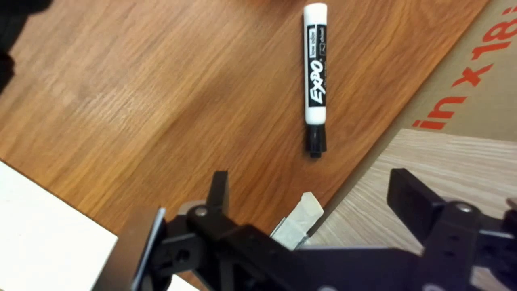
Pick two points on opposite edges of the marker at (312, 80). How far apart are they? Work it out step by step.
Actual size ~ 1.7 cm
Edges: (305, 80), (326, 80)
Size in pixels = 326 - 305 = 21 px
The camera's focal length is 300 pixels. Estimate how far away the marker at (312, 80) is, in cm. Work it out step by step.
Depth = focal length * actual size / size in pixels = 300 * 1.7 / 21 = 24.3 cm
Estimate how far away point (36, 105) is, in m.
0.219
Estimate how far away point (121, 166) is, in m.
0.234
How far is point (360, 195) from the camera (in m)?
0.254
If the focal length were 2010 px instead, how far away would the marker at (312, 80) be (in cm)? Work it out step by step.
Depth = focal length * actual size / size in pixels = 2010 * 1.7 / 21 = 162.7 cm
